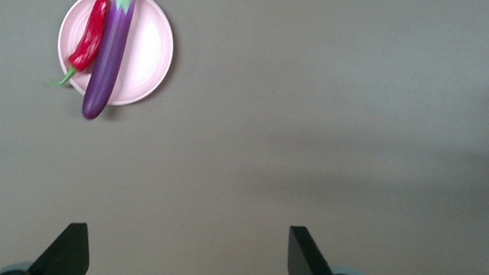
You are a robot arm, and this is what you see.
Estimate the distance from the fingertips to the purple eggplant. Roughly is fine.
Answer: 45 cm
